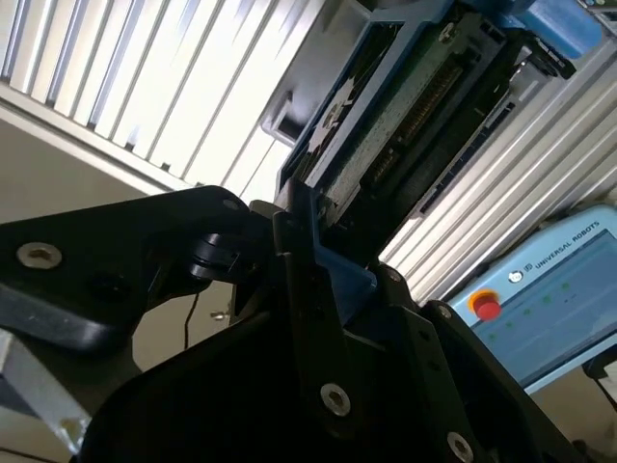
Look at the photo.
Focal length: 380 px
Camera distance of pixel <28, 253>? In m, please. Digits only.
0.067
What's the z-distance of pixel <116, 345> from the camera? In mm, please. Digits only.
67
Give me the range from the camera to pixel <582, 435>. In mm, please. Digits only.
2111
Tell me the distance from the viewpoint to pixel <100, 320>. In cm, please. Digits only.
6.3
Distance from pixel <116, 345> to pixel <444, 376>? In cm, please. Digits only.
6.7
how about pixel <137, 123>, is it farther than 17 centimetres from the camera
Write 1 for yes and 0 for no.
1
